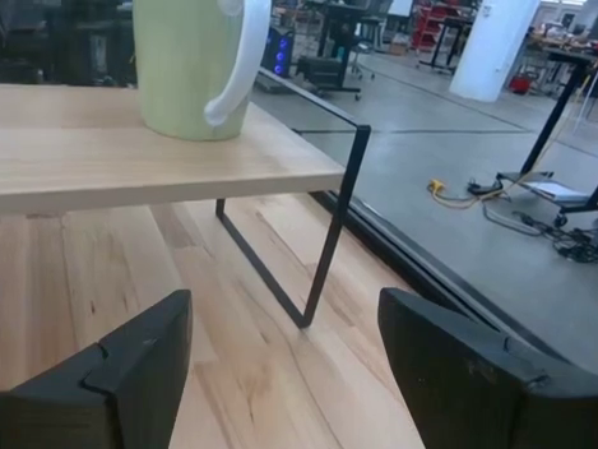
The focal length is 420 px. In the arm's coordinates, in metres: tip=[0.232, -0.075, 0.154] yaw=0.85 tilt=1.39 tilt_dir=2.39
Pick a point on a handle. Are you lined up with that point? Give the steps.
Handle: at (214, 112)
Spot straight below the gripper: below the picture
Gap right in the picture: about -0.032 m
Gap up in the picture: about 0.188 m
Picture right, in the arm's axes = (cos(yaw), sin(yaw)) = (cos(0.85), sin(0.85)) = (0.660, 0.751)
Picture up, in the arm's axes = (-sin(yaw), cos(yaw)) = (-0.751, 0.660)
Move = gap right * picture right + gap up * picture up = -0.032 * (0.660, 0.751) + 0.188 * (-0.751, 0.660) = (-0.162, 0.100) m
Goal = tip + move = (0.232, -0.075) + (-0.162, 0.100) = (0.070, 0.025) m
Distance to move = sqrt((-0.162)^2 + 0.100^2) = 0.190 m
Lined up (within 0.02 m)? 0.190 >= 0.02, so no
